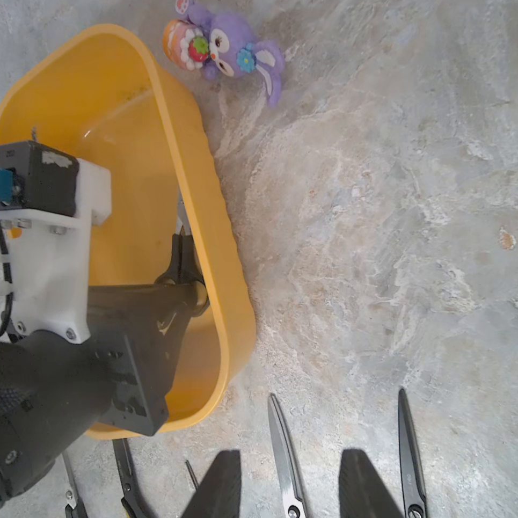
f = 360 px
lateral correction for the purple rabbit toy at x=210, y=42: left
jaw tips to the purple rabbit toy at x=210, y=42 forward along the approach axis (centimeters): 21.3
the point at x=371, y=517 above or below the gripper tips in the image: below
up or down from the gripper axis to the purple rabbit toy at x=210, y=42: up
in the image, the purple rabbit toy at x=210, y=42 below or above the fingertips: above
